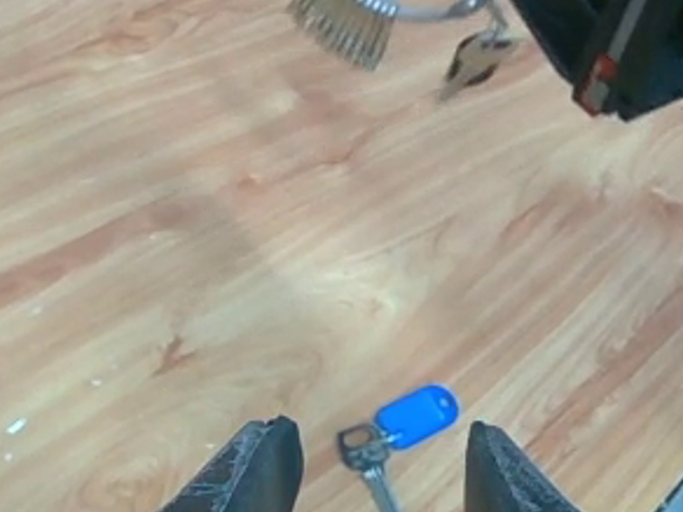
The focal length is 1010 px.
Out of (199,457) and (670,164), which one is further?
(670,164)

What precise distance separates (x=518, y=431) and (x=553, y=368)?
49mm

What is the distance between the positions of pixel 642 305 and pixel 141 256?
0.965ft

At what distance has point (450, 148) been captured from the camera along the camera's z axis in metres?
0.594

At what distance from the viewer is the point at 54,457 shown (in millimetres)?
401

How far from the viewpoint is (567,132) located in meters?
0.649

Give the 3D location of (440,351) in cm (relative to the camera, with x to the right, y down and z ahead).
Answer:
(5.1, 4.9, 50.9)

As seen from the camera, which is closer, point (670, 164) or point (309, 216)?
point (309, 216)

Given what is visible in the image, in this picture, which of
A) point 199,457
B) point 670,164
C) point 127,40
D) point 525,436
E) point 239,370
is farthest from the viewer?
point 670,164

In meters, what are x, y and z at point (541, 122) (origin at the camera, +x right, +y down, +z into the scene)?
(0.127, -0.083, 0.641)

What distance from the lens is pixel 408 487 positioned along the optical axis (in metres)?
0.457

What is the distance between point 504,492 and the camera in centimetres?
11.2

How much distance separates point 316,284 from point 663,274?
0.774ft

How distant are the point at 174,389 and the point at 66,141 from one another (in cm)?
13.5

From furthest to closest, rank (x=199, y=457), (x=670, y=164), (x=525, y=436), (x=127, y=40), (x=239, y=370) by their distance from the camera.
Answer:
(x=670, y=164) → (x=127, y=40) → (x=525, y=436) → (x=239, y=370) → (x=199, y=457)

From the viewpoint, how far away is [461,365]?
509 mm

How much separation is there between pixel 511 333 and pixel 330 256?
106 mm

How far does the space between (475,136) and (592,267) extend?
0.344 ft

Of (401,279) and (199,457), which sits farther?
(401,279)

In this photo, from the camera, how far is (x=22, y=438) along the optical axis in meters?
0.400

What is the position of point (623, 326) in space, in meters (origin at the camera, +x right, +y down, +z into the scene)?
(0.162, 0.041, 0.572)

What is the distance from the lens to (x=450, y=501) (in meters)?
0.461

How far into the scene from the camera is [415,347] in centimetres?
50.3
